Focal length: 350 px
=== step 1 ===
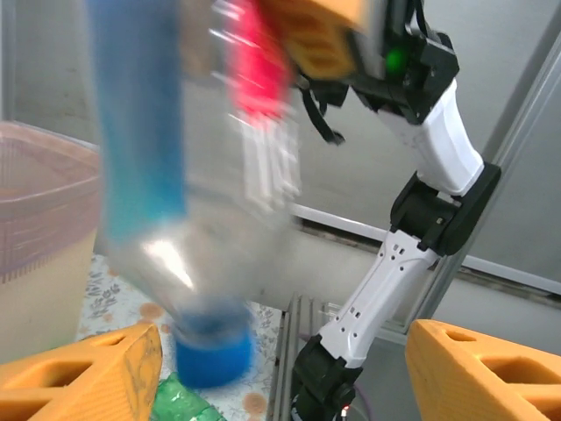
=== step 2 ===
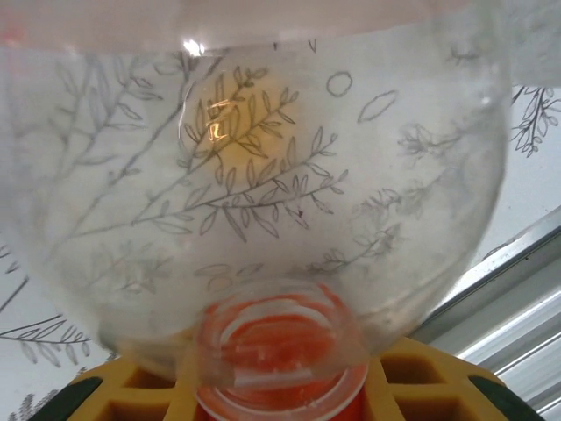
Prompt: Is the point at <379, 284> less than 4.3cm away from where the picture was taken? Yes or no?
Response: No.

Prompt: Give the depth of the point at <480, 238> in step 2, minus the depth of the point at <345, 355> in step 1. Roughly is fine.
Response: -36cm.

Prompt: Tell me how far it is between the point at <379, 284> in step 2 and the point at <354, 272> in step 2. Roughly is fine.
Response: Roughly 1cm.

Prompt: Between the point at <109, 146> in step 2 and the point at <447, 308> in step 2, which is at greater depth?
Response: The point at <447, 308> in step 2.

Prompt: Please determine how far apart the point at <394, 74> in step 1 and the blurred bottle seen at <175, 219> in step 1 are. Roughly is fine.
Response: Roughly 22cm.

